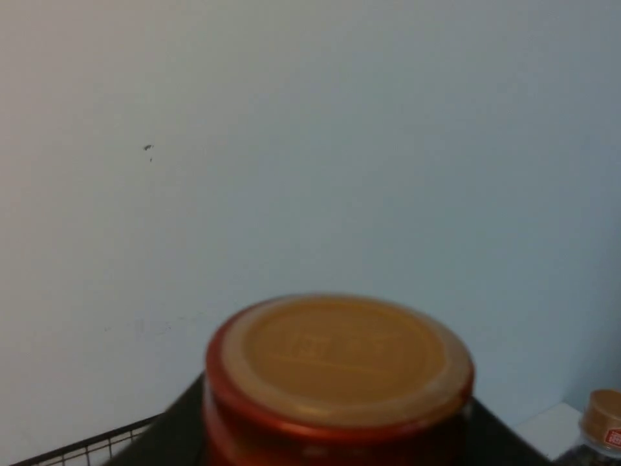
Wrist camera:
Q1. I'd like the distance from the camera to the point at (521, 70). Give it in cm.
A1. 50.5cm

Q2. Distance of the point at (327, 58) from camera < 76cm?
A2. yep

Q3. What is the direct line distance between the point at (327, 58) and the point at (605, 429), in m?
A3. 0.292m

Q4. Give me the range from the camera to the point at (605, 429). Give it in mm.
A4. 353mm

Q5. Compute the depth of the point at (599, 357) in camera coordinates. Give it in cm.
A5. 80.8cm

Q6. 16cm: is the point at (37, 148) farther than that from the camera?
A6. yep

